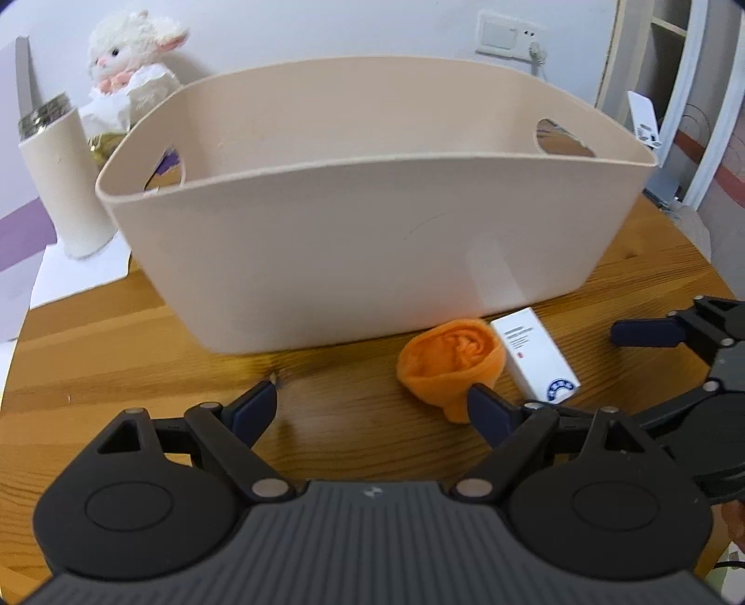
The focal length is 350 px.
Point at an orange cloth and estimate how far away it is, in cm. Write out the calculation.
Pixel: (459, 353)
Endpoints: (423, 401), (483, 321)
Apparent size = sqrt((483 - 423)^2 + (401 - 321)^2) = 100 px
Real size: about 5.2 cm
Distance from the camera = focal length * real size / apparent size = 350 * 5.2 / 100 = 18.2 cm
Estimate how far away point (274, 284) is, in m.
0.14
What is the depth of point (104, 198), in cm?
9.2
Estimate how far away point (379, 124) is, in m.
0.28
